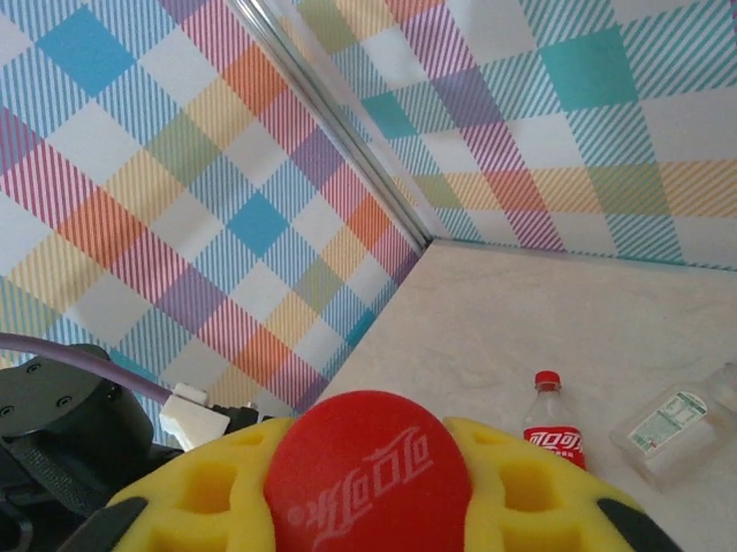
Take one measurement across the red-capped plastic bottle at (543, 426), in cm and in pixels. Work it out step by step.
Actual span ≈ 6.2 cm
Edges: (524, 434), (573, 416)
Apparent span = √((573 − 524)² + (434 − 416)²) = 52 px
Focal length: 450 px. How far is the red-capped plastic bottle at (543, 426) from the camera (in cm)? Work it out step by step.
Depth = focal length × actual span / apparent span = 450 × 6.2 / 52 = 53.7 cm
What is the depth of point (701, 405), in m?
0.438
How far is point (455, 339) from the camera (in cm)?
76.0
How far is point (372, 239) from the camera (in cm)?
96.8
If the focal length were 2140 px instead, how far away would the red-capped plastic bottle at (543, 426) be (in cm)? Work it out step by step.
Depth = focal length × actual span / apparent span = 2140 × 6.2 / 52 = 255.2 cm
